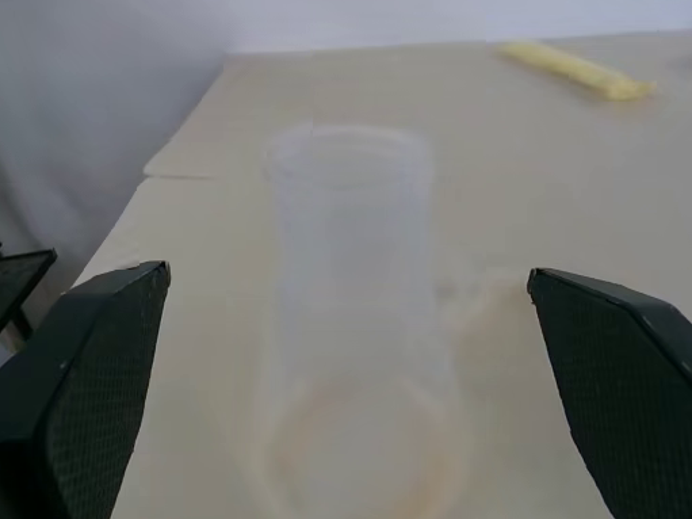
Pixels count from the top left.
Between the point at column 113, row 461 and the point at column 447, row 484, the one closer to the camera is the point at column 113, row 461.
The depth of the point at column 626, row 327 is 8 centimetres.
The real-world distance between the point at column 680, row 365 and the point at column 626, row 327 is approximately 1 centimetre.
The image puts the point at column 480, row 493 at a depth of 18 centimetres.
